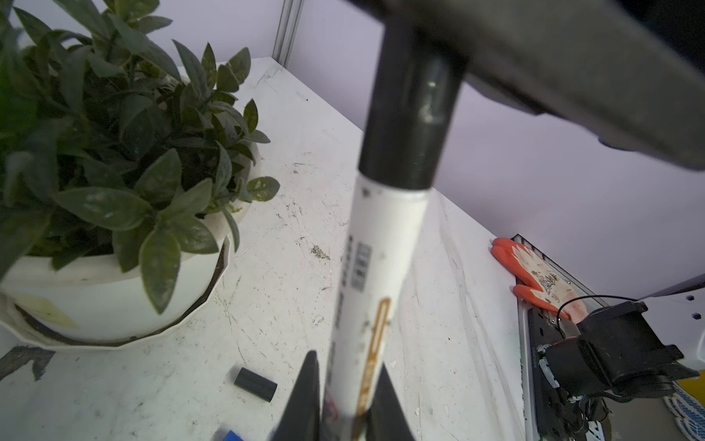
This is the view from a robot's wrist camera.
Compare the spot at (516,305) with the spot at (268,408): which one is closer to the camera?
spot at (268,408)

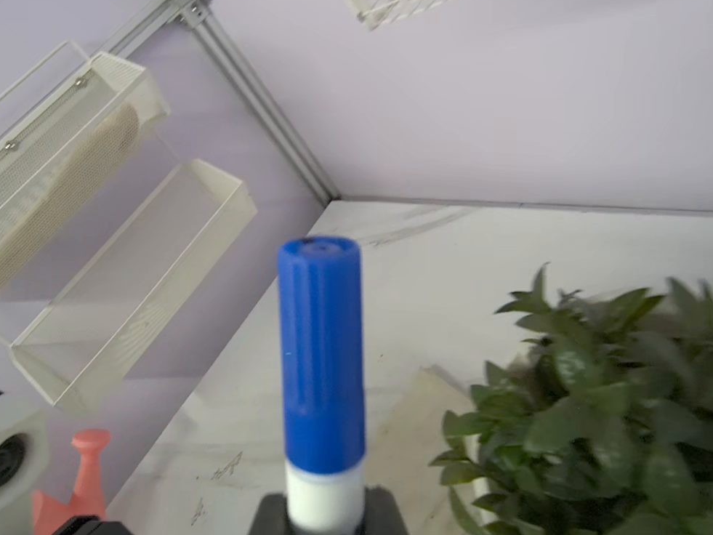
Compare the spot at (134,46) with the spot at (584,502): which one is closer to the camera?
spot at (584,502)

